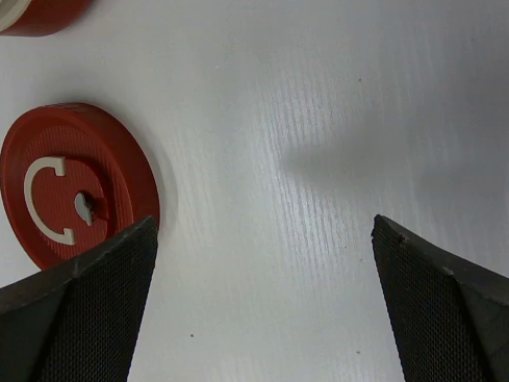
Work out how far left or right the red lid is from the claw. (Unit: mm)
108 millimeters to the left

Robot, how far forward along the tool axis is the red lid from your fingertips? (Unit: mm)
67 millimeters

